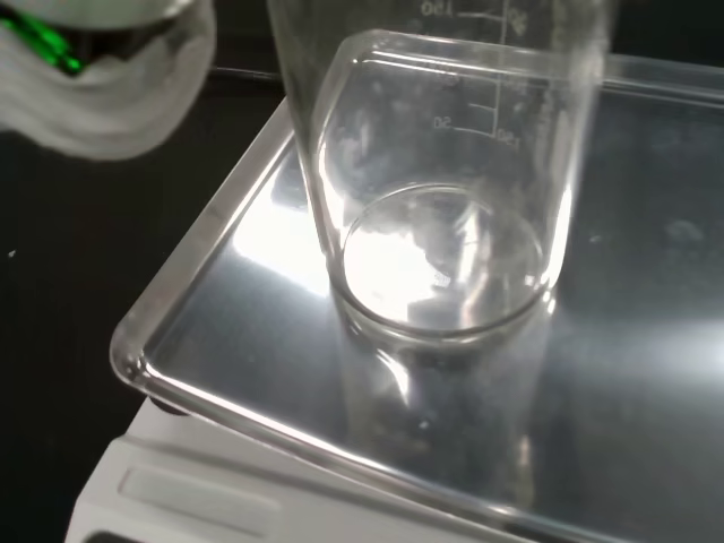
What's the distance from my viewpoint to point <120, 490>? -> Somewhere near 17.4 centimetres.
